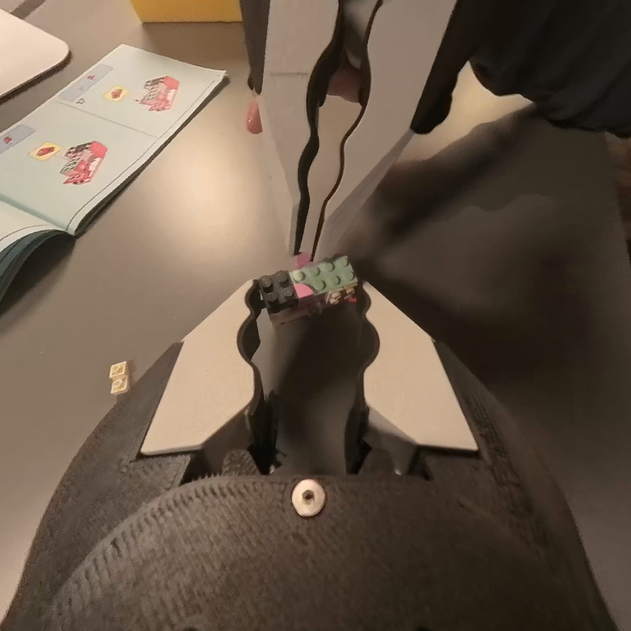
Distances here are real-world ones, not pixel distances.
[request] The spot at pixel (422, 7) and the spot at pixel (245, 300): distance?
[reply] 12.0 cm
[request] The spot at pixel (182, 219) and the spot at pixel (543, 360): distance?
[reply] 24.5 cm
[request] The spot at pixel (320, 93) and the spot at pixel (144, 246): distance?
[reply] 14.4 cm
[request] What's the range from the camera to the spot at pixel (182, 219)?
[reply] 19.1 cm
